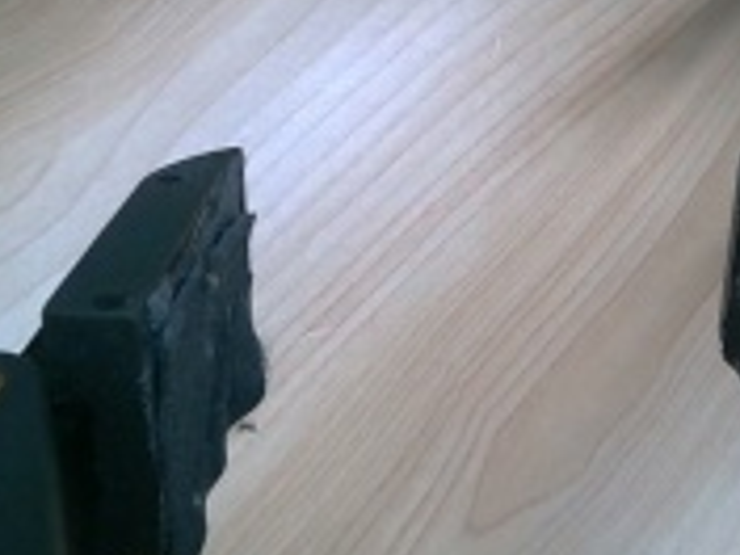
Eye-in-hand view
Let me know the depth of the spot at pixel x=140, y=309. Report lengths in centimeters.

7.5 centimeters

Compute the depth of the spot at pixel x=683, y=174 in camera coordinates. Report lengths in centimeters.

25.7 centimeters

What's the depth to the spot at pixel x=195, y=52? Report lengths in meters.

0.232 meters

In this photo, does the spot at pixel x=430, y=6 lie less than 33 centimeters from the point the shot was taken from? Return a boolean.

True

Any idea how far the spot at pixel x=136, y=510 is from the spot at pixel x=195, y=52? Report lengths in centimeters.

17.3 centimeters

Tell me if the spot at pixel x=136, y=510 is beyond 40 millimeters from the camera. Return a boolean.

True

